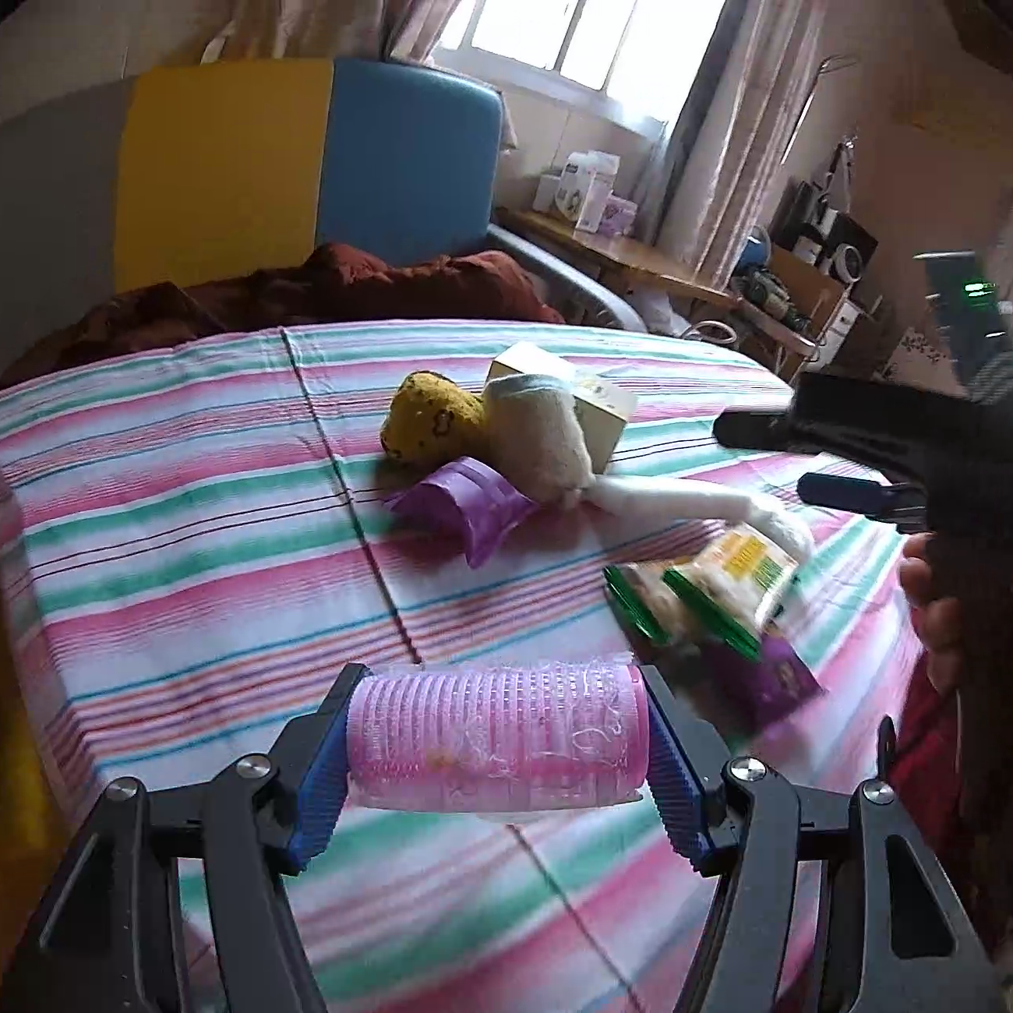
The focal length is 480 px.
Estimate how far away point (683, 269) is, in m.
1.136
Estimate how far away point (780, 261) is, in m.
1.578
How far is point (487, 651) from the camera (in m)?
0.202
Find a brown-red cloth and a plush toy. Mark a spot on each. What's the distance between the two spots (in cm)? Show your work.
Brown-red cloth: at (343, 283), depth ≈ 55.2 cm
Plush toy: at (433, 423), depth ≈ 24.7 cm
Gap in the image plane ≈ 33.8 cm
Depth gap = 55.2 − 24.7 = 30.5 cm
Distance = √(gap in the image plane² + depth gap²) = √(33.8² + 30.5²) = 45.5 cm
